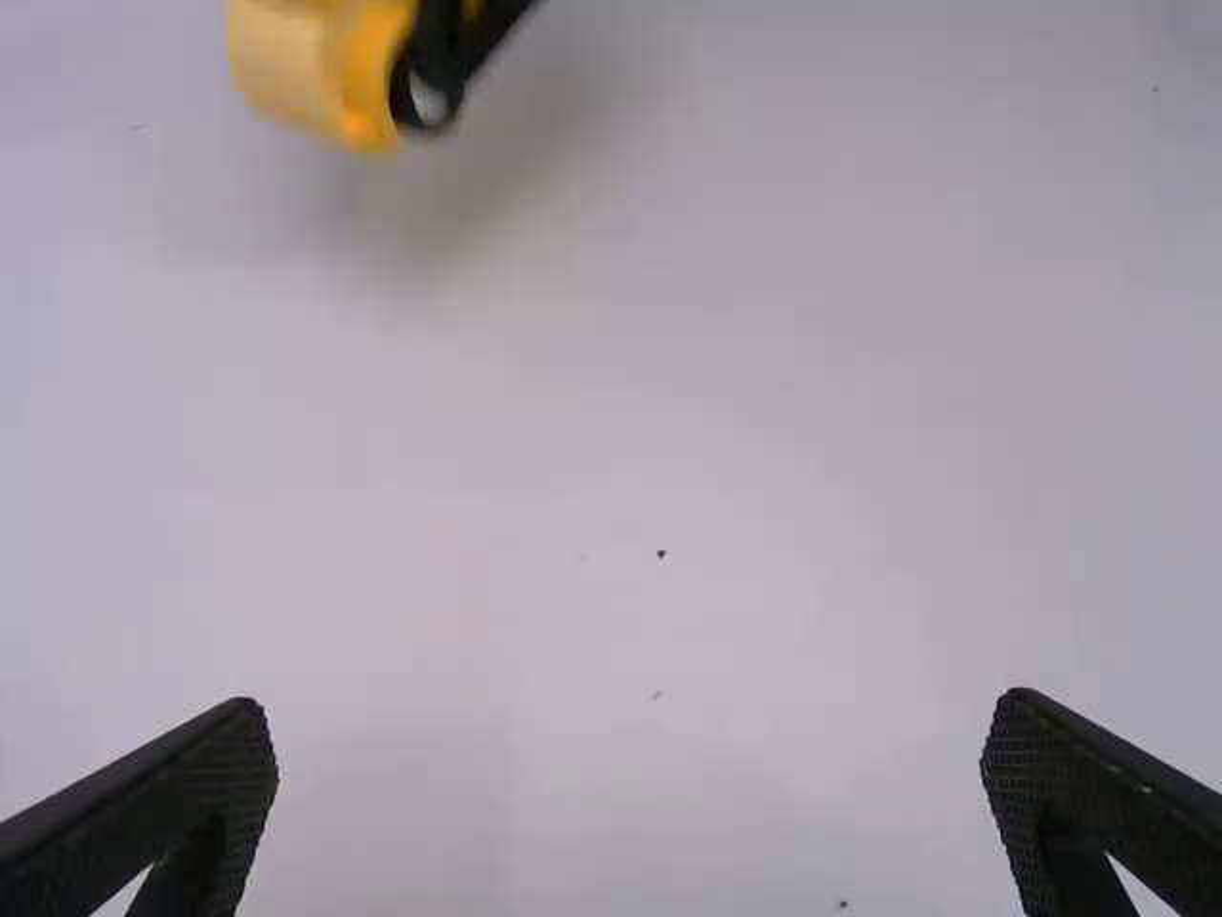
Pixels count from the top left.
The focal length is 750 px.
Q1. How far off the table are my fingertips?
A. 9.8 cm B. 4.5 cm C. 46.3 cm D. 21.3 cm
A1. A. 9.8 cm

